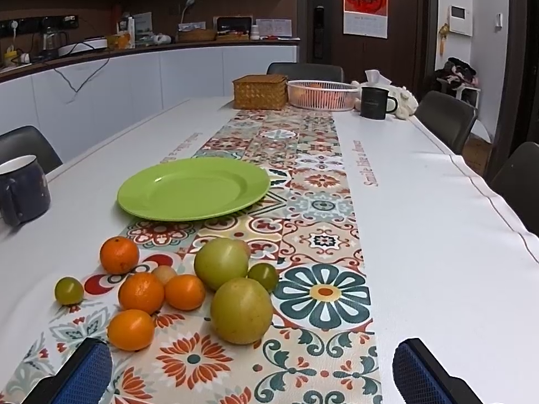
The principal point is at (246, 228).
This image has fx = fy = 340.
Operator: Give the position of the black mug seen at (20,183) in the camera frame (x right, y down, z forward), in meters.
Robot: [-0.334, -0.080, 0.408]
